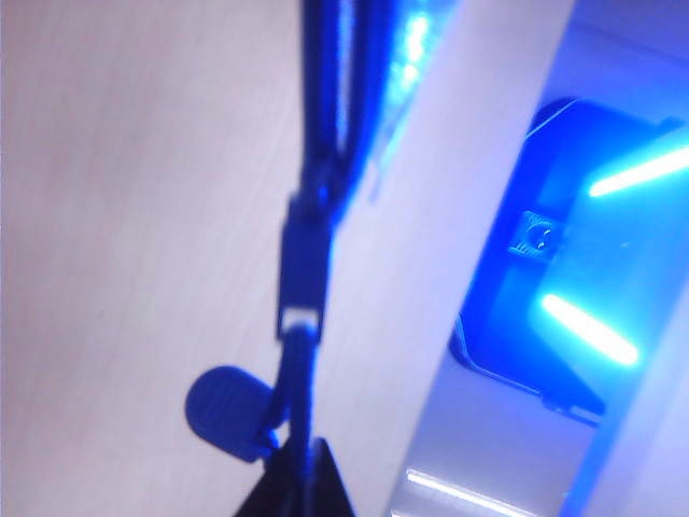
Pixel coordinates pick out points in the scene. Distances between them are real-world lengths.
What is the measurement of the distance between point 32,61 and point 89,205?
3.19 inches

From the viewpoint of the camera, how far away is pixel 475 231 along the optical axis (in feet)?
0.855

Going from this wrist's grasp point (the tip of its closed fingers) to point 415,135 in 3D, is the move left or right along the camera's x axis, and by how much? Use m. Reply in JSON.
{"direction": "right", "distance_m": 0.042}

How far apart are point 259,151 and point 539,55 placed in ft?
0.501

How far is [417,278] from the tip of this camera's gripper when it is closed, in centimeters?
17.7

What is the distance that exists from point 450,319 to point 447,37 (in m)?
0.147

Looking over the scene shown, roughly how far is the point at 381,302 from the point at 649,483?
17.7cm

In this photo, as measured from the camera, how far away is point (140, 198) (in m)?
0.266

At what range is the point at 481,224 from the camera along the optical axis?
26.0 cm

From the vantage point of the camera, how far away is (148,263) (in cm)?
26.9

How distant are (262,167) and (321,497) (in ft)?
0.680

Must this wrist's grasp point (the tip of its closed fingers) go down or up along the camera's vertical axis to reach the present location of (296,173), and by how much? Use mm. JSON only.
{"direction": "up", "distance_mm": 84}

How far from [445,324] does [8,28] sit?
28.4 centimetres

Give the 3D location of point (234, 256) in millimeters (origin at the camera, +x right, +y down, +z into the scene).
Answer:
(-65, -2, 267)

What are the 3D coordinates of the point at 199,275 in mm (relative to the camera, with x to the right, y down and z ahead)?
(-85, 8, 269)

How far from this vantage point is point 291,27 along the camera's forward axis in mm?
254

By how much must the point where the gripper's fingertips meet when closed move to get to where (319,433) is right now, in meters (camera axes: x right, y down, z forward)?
(-0.010, 0.060, 0.181)

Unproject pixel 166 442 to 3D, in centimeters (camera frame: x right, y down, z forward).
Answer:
(-10.7, 10.4, 28.0)

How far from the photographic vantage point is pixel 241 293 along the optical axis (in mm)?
269

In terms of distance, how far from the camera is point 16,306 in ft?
0.900

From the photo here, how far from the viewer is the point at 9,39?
26.0 centimetres

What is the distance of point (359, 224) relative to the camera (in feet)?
0.862
